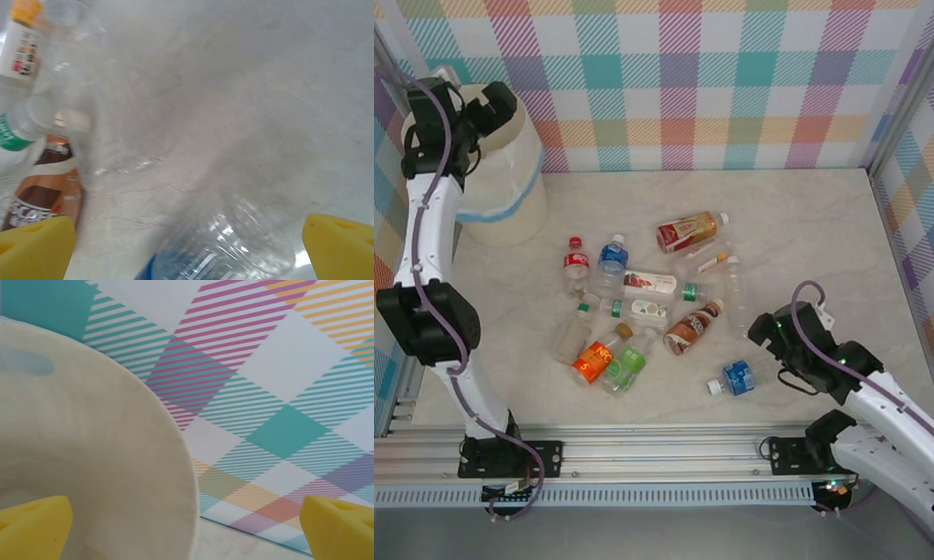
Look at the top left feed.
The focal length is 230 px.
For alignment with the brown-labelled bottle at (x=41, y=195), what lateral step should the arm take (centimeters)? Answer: Left: 12.7 cm.
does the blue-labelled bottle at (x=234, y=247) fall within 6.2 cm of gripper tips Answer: No.
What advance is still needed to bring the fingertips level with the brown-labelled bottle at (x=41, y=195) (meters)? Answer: 0.088 m.
